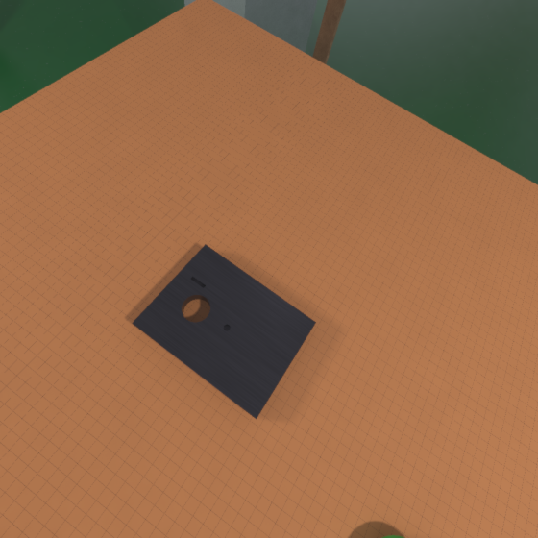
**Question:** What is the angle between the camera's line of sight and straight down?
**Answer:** Approx. 24 deg

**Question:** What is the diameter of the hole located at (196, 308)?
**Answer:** Approx. 3.2 centimeters

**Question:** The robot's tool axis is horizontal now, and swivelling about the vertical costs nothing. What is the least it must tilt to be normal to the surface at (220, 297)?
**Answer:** Approx. 90 deg

